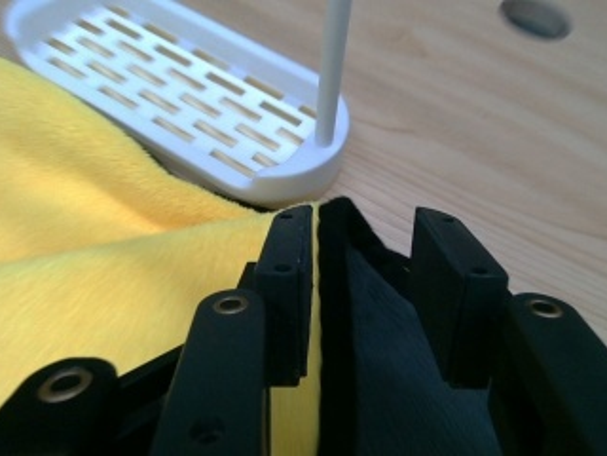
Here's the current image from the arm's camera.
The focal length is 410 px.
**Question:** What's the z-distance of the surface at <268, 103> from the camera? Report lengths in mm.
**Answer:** 190

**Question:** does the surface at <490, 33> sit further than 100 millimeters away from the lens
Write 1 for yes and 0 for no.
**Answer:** 1

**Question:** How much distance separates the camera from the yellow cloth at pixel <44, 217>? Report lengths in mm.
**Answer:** 167

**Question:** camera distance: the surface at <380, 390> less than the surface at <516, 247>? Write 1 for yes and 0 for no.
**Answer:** 1

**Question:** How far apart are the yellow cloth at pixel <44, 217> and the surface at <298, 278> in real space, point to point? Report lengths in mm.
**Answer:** 136

